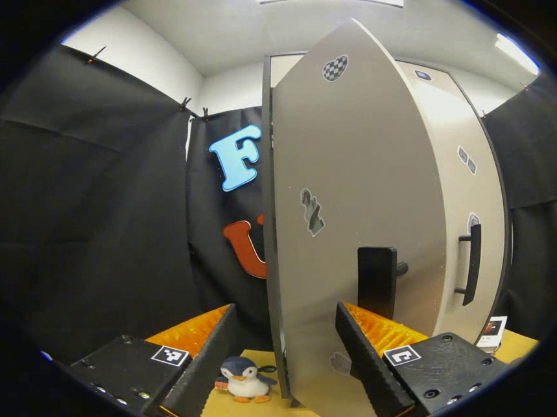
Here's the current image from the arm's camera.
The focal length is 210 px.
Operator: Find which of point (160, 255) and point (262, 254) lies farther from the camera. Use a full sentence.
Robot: Of the pair point (160, 255) and point (262, 254), the one farther out is point (262, 254).
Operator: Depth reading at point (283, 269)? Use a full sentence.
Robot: Point (283, 269) sits 12 inches from the camera.
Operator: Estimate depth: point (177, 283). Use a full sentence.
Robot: Judging by eye, point (177, 283) is 31 inches from the camera.
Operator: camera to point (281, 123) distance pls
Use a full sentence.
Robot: The distance between the camera and point (281, 123) comes out to 13 inches.
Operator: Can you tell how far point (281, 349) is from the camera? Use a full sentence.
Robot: Looking through the camera, point (281, 349) is about 11 inches away.
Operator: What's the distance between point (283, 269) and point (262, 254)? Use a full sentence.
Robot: Point (283, 269) and point (262, 254) are 25 inches apart.
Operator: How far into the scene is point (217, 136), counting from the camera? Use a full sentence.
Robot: The image puts point (217, 136) at a depth of 39 inches.
